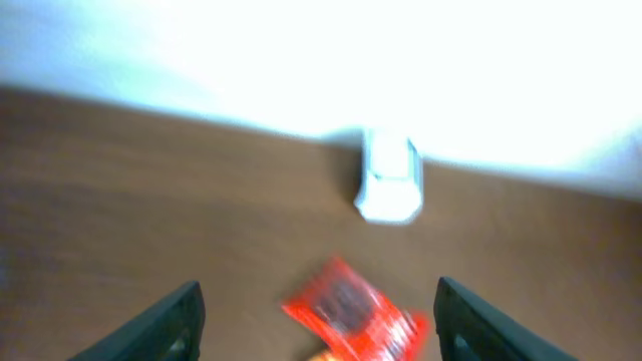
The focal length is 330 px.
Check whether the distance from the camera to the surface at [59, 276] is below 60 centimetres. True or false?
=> True
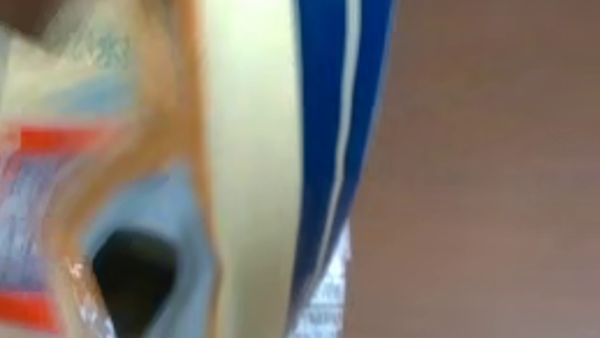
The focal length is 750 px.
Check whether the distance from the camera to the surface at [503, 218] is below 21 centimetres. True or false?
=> False
